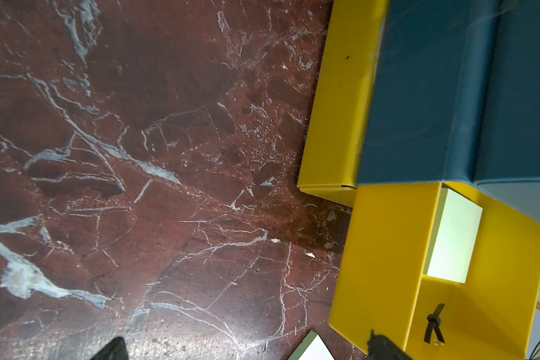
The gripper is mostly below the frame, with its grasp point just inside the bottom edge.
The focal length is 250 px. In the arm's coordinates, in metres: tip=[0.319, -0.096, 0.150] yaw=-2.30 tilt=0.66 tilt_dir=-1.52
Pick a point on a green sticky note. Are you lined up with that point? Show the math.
Green sticky note: at (453, 242)
Going straight down, the gripper lands at: (174, 265)
Error right in the image: about 0.242 m
Error up in the image: about 0.013 m
Image right, in the arm's axes = (cos(yaw), sin(yaw)) = (cos(-2.30), sin(-2.30)) = (-0.666, -0.746)
Image up, in the arm's axes = (-sin(yaw), cos(yaw)) = (0.746, -0.666)
Move = error right * image right + error up * image up = 0.242 * (-0.666, -0.746) + 0.013 * (0.746, -0.666) = (-0.151, -0.189) m
New position = tip + move = (0.319, -0.096) + (-0.151, -0.189) = (0.168, -0.285) m
Distance to move = sqrt((-0.151)^2 + (-0.189)^2) = 0.242 m
Lined up (within 0.02 m)? 0.242 >= 0.02, so no
